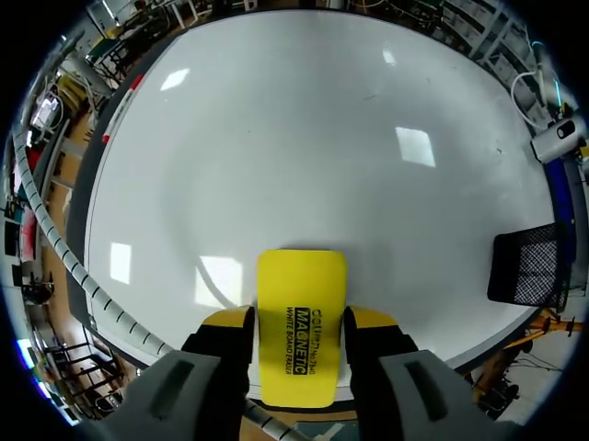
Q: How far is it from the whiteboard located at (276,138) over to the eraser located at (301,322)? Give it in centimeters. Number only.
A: 13.2
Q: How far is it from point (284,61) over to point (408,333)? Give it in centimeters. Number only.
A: 29.6
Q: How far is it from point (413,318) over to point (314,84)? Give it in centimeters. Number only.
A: 22.7
